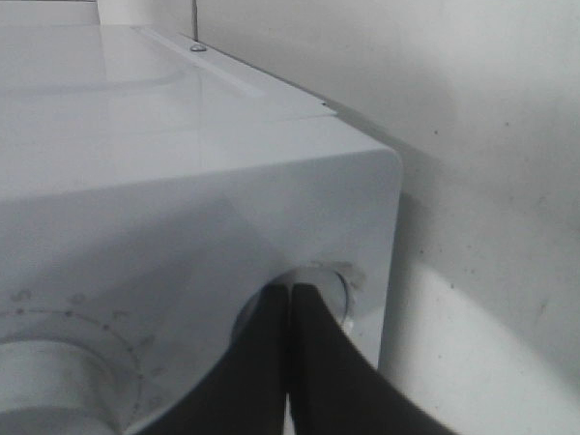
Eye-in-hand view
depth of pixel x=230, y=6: 27cm
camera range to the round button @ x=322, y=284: 13cm
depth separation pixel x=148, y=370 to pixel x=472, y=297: 2cm
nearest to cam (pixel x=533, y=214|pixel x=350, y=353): pixel x=350, y=353
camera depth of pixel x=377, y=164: 12cm
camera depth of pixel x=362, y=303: 14cm
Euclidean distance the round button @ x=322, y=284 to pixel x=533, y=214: 5cm
